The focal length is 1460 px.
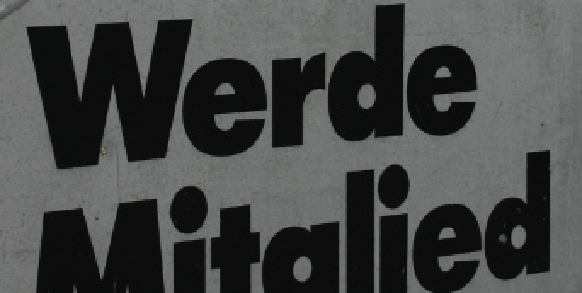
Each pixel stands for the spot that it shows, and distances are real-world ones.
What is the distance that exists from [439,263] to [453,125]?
357 millimetres

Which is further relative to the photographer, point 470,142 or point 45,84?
point 470,142

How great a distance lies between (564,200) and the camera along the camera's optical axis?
3.95m

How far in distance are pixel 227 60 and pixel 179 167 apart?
10.7 inches

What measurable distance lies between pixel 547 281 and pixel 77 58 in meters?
1.52

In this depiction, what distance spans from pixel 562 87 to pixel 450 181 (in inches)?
16.7

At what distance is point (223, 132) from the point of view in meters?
3.40

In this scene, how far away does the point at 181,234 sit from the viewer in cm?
336

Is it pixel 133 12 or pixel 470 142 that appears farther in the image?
pixel 470 142

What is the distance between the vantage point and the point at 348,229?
362 centimetres

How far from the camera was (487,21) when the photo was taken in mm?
3760

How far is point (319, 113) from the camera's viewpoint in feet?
11.6

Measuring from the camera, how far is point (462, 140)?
12.4 ft

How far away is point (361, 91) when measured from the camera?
3.57m

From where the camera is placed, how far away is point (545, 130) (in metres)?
3.90

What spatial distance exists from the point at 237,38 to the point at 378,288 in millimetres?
762

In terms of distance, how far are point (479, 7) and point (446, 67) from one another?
0.18m

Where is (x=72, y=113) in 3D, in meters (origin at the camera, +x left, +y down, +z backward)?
(0.47, -0.07, -3.15)

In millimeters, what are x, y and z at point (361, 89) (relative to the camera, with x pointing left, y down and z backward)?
(-172, -139, -3572)

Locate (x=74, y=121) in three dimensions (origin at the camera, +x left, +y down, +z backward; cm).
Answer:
(47, -5, -316)
